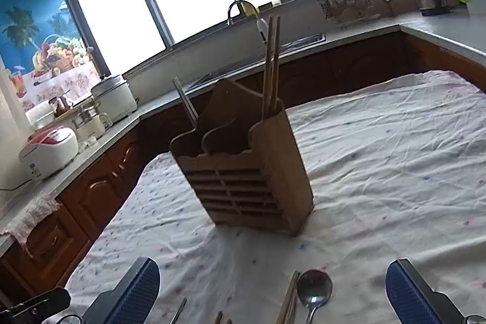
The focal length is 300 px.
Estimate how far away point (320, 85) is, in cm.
134.2
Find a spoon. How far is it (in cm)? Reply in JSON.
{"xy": [314, 285], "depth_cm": 26.1}
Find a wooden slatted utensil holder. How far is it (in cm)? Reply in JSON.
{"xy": [241, 160], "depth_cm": 31.8}
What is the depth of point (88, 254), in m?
0.50
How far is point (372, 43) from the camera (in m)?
1.19
